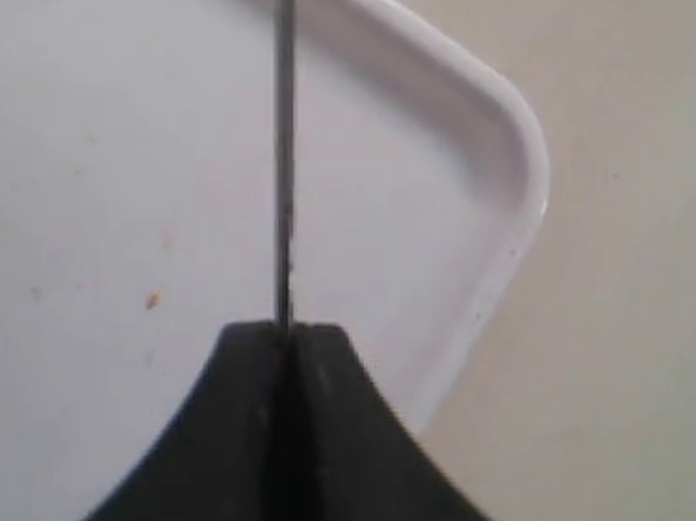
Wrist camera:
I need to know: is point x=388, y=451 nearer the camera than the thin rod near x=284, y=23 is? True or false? true
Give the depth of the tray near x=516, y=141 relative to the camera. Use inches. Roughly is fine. about 9 in
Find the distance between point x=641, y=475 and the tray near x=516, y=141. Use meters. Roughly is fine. about 0.11 m
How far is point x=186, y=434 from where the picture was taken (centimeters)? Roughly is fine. about 9 cm
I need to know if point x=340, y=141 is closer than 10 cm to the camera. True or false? false
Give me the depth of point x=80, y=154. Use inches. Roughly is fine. about 8 in
